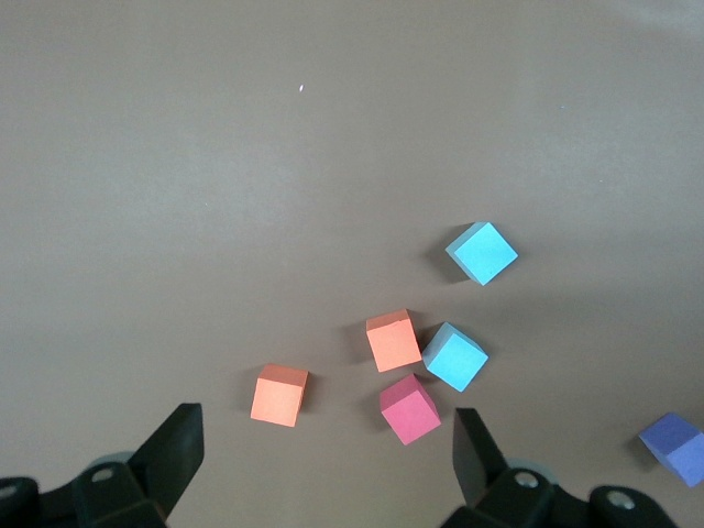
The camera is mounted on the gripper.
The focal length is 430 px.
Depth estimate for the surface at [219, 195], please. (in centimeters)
~59.6 centimeters
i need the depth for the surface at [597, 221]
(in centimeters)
~60.1 centimeters
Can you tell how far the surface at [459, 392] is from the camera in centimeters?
~63.4 centimeters
